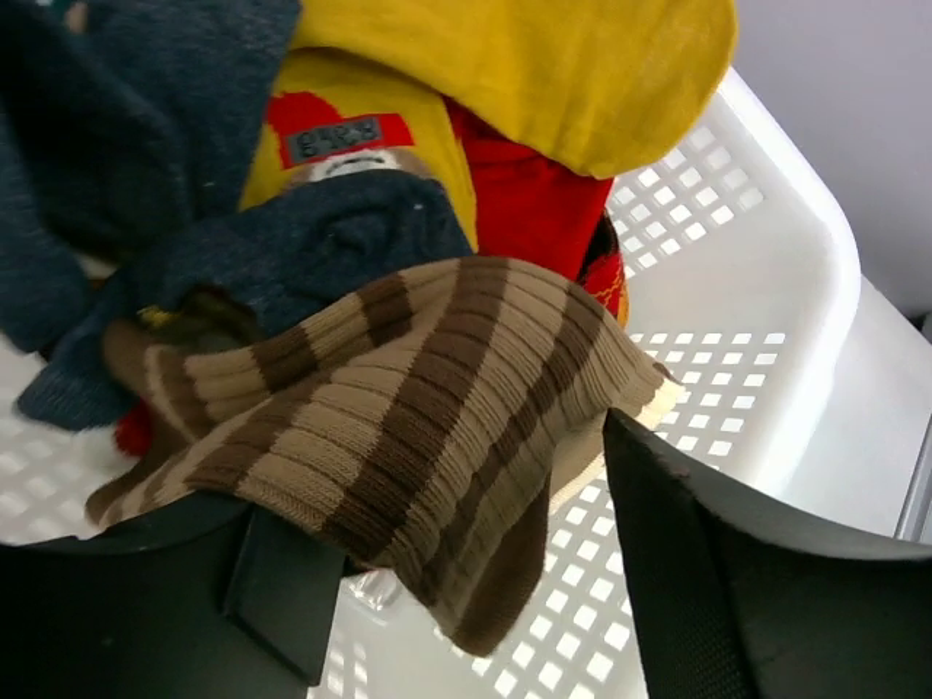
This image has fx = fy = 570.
Is the striped sock near column 423, row 408 less than 6 cm from the gripper's fingertips? (Y/N) Y
